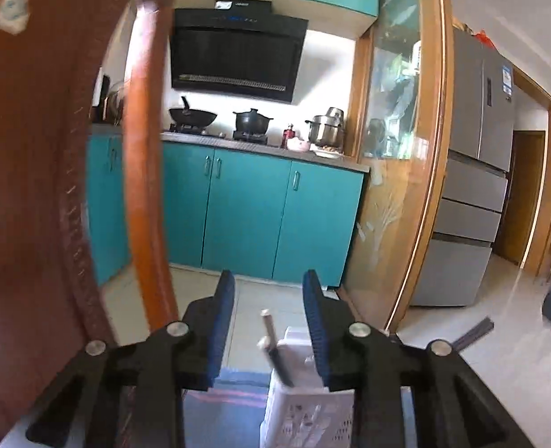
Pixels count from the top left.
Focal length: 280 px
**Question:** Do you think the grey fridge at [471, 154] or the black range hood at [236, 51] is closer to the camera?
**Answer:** The grey fridge is nearer.

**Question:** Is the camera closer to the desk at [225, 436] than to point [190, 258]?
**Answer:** Yes.

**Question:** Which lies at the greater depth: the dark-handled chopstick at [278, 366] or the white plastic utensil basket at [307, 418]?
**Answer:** I'd go with the white plastic utensil basket.

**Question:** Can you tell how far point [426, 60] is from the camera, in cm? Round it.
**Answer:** Roughly 88 cm from the viewpoint.

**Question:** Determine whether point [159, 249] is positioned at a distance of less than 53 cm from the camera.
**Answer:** Yes.

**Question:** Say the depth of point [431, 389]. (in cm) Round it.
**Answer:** 6 cm or so.

